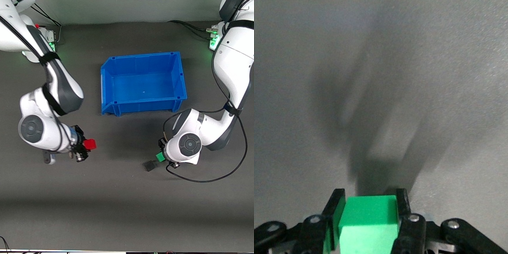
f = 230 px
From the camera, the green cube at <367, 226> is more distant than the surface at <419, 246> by 1.4 inches.
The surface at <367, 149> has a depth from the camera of 6.8 inches.
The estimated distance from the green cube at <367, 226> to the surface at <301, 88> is 4.4 inches.
